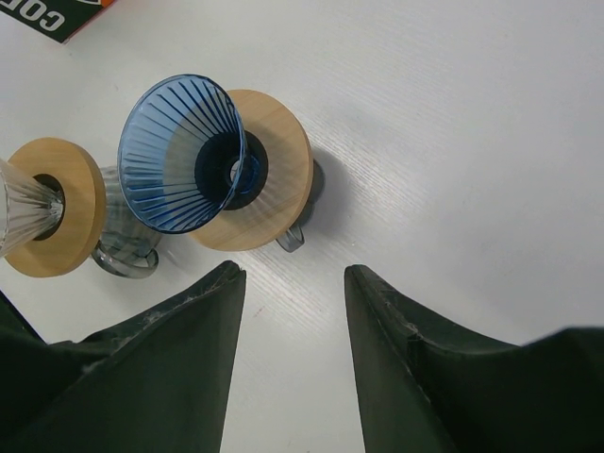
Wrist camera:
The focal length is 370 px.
**Of the two, the spot at pixel (x=520, y=61) and the spot at pixel (x=414, y=355), which is closest to the camera? Answer in JSON.**
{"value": "spot at pixel (x=414, y=355)"}

**Of the two, the spot at pixel (x=587, y=260) and the spot at pixel (x=109, y=322), which is closest to the camera? Answer in JSON.**
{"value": "spot at pixel (x=587, y=260)"}

**depth from camera for the spot at pixel (x=334, y=310)
Use centimeters. Round it. Answer in JSON.**
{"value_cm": 34}

**Distance of the spot at pixel (x=565, y=148) from the lens? Use centimeters. Round it. Answer in JSON.**
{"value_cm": 29}

**What's the z-distance of the spot at pixel (x=575, y=310) from the camera? Use centimeters. Round it. Answer in JSON.**
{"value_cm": 28}

**The spot at pixel (x=520, y=61) from the spot at pixel (x=414, y=355), distance? Use centimeters. Round it. Answer in JSON.**
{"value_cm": 33}

